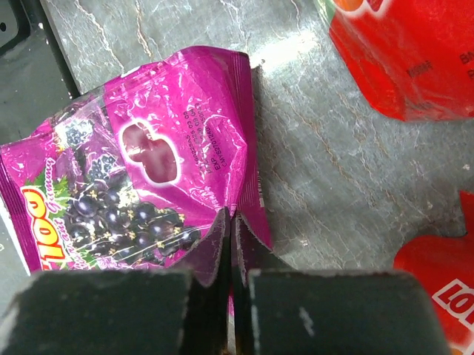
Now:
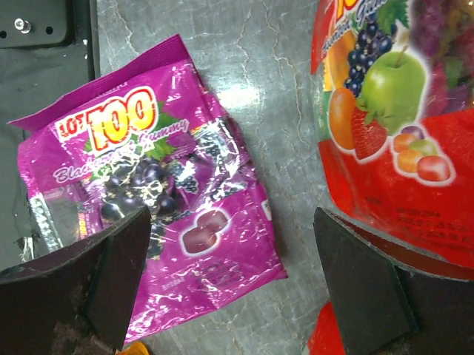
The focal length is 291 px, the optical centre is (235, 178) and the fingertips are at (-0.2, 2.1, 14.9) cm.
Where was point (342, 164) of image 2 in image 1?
[361, 39]
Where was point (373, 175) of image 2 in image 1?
[405, 20]
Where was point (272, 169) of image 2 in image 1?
[280, 94]
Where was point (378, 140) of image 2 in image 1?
out of view
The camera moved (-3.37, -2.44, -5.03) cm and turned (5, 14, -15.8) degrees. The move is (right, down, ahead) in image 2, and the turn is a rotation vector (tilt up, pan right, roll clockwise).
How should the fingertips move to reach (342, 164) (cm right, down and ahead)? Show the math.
In image 1: (361, 39)
Lens distortion: small
Without the rotation = (361, 39) rotated by (-5, -14, 15.8) degrees = (307, 104)
Disparity in y = 104 - 164 = -60 px
Pixels from centre = 104 - 178 = -74 px
Depth = (focal length × move down - pixels from centre × move ahead) / disparity = (291 × (-2.44) - (-74) × (-5.03)) / (-60) = (-710.04 - 372.22) / (-60) = -1082.26 / (-60) = 18.0 cm
Right of the camera = (x - centre x) × depth / focal length = (342 - 235) × 18.0 / 291 = 6.6 cm
Down from the camera = (y - centre y) × depth / focal length = (164 - 178) × 18.0 / 291 = -0.9 cm
Offset = (right, down, depth) - fingertips = (6.6, -0.9, 18.0) - (-0.2, 2.1, 14.9) = (6.8, -3.0, 3.1) cm
Would closing now pinch that exact spot? no
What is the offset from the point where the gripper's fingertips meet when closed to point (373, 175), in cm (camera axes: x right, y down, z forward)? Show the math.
In image 1: (405, 20)
Lens distortion: small
Without the rotation = (405, 20) rotated by (-5, -14, 15.8) degrees = (344, 102)
Disparity in y = 102 - 175 = -73 px
Pixels from centre = 102 - 178 = -76 px
Depth = (focal length × move down - pixels from centre × move ahead) / disparity = (291 × (-2.44) - (-76) × (-5.03)) / (-73) = (-710.04 - 382.28) / (-73) = -1092.32 / (-73) = 15.0 cm
Right of the camera = (x - centre x) × depth / focal length = (373 - 235) × 15.0 / 291 = 7.1 cm
Down from the camera = (y - centre y) × depth / focal length = (175 - 178) × 15.0 / 291 = -0.2 cm
Offset = (right, down, depth) - fingertips = (7.1, -0.2, 15.0) - (-0.2, 2.1, 14.9) = (7.3, -2.3, 0.1) cm
Would closing now pinch that exact spot? no
